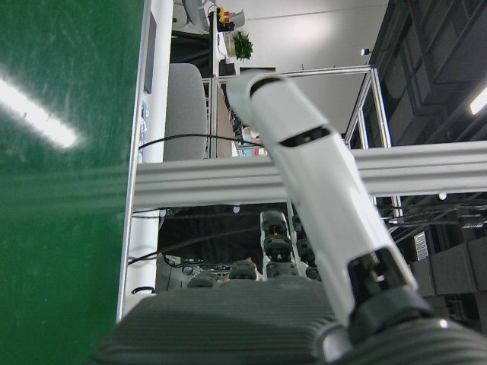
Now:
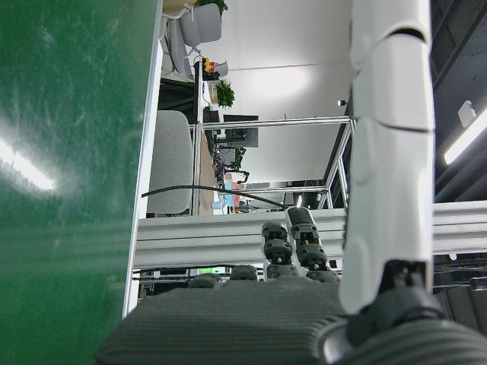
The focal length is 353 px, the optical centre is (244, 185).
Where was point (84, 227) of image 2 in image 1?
[81, 168]
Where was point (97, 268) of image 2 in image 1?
[96, 204]
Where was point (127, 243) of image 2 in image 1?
[127, 186]
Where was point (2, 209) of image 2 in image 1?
[2, 147]
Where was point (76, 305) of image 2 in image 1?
[77, 233]
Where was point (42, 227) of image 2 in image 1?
[40, 165]
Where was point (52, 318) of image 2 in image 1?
[55, 241]
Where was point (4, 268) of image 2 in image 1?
[8, 195]
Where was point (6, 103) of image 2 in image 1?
out of view
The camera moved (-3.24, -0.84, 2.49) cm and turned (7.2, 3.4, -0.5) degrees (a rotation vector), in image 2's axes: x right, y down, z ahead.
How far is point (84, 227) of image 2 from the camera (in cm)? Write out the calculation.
Match in image 1: (81, 168)
Lens distortion: small
Without the rotation = (81, 168) rotated by (-7.2, -3.4, 0.5) degrees = (54, 211)
Parallax in x = 54 - 84 = -30 px
Pixels from centre = 54 - 244 = -190 px
Depth = (focal length * move right - pixels from centre * move ahead) / parallax = (353 * (-3.24) - (-190) * 2.49) / (-30) = (-1143.72 - (-473.1)) / (-30) = -670.62 / (-30) = 22.4 cm
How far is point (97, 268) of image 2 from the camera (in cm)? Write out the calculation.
Match in image 1: (96, 204)
Lens distortion: small
Without the rotation = (96, 204) rotated by (-7.2, -3.4, 0.5) degrees = (68, 249)
Parallax in x = 68 - 97 = -29 px
Pixels from centre = 68 - 244 = -176 px
Depth = (focal length * move right - pixels from centre * move ahead) / parallax = (353 * (-3.24) - (-176) * 2.49) / (-29) = (-1143.72 - (-438.24)) / (-29) = -705.48 / (-29) = 24.3 cm
